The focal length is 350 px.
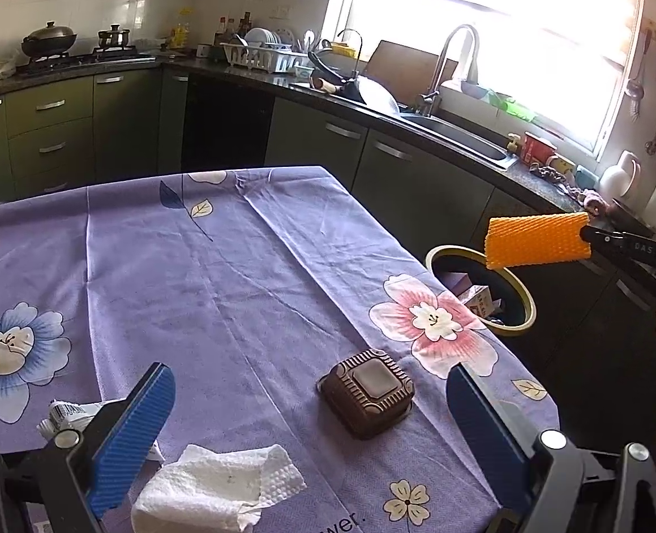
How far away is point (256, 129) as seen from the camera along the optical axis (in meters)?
1.23

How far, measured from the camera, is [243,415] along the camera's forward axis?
24.4cm

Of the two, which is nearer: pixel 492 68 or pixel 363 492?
pixel 363 492

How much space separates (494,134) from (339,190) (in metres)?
0.97

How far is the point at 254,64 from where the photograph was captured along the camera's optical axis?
142.2 cm

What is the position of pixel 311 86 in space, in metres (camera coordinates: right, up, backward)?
(-0.055, 0.660, -1.155)

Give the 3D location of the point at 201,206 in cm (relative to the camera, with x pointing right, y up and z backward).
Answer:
(-18.0, 8.6, -47.1)

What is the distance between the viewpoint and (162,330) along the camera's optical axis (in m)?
0.29

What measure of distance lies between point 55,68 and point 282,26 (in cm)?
122.0

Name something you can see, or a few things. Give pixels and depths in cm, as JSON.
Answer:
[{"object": "scrunched wrapper", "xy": [69, 415], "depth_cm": 15.2}, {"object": "crumpled white tissue", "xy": [211, 502], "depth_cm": 14.1}, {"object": "brown plastic tray", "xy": [368, 393], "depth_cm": 25.6}, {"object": "purple flowered tablecloth", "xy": [200, 270], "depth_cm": 36.2}]

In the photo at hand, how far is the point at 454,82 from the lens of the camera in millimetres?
1242

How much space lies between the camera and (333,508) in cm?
20.0

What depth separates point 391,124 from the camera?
0.91 m

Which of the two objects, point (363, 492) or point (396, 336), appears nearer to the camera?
point (363, 492)

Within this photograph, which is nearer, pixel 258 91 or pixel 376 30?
pixel 258 91

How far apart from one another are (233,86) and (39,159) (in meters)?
1.01

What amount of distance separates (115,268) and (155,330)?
0.342 feet

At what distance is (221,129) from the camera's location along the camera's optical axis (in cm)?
135.4
